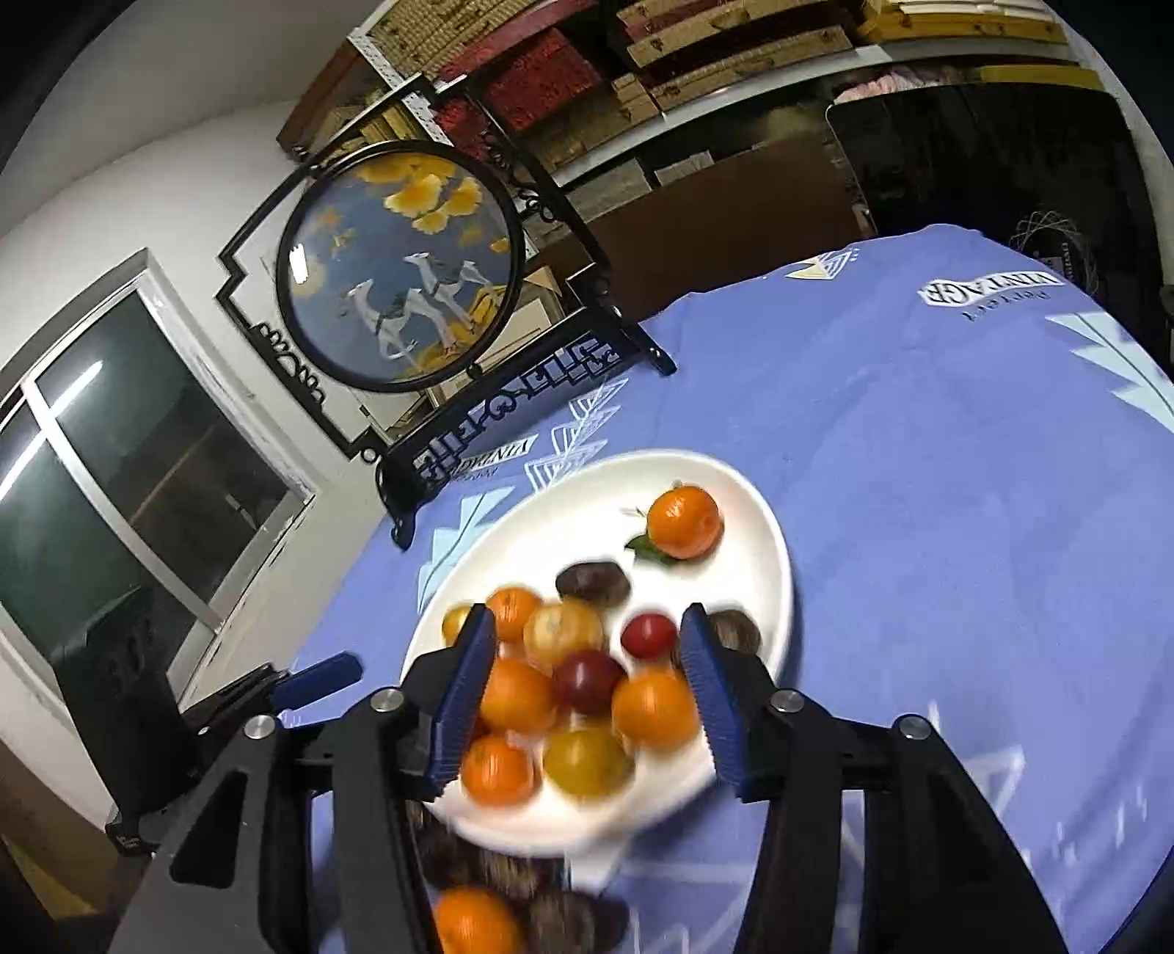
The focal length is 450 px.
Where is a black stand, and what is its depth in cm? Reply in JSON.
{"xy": [400, 265], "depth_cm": 43.1}
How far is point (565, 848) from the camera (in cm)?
14.2
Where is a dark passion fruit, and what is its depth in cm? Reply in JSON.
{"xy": [591, 582], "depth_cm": 25.3}
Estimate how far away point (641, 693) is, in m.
0.176
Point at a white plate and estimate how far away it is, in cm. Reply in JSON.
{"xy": [764, 544], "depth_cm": 20.8}
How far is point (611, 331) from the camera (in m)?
0.516
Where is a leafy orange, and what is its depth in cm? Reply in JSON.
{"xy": [684, 523], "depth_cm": 23.4}
